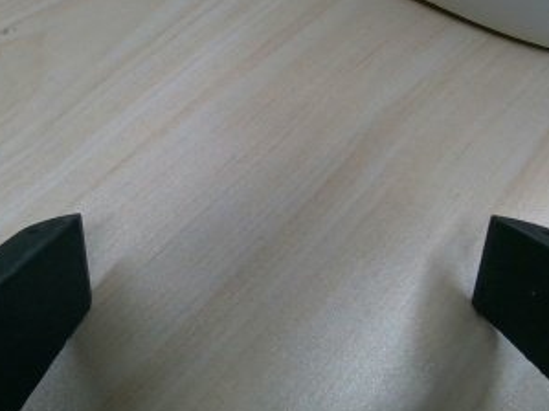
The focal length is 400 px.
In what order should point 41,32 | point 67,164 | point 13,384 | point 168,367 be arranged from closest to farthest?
point 13,384 → point 168,367 → point 67,164 → point 41,32

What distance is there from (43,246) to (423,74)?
0.409 ft

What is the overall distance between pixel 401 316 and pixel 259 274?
3.6 cm

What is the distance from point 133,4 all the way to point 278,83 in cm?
6.5

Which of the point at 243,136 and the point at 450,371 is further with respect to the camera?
the point at 243,136

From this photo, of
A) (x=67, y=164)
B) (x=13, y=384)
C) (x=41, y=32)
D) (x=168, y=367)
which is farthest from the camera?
(x=41, y=32)

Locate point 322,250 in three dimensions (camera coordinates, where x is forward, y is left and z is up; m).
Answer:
(0.107, -0.012, -0.012)

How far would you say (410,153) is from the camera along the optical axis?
122mm

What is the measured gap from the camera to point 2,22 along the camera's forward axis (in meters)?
0.137

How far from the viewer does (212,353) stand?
94mm

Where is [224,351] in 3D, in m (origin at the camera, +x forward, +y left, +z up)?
(0.094, 0.012, -0.035)

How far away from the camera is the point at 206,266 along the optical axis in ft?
0.338

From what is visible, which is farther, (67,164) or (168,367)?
(67,164)

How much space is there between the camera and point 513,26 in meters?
0.138

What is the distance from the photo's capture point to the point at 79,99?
0.406ft

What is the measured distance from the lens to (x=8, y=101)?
12.2cm

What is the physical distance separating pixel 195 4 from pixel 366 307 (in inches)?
4.78

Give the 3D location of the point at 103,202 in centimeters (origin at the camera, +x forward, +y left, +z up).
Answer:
(10.9, 4.8, 0.1)

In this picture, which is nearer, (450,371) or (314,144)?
(450,371)

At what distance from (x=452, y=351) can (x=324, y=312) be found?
0.031 metres

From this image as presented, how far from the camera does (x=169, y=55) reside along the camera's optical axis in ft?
0.439

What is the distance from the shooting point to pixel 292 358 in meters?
0.095

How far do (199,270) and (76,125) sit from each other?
6.2 cm
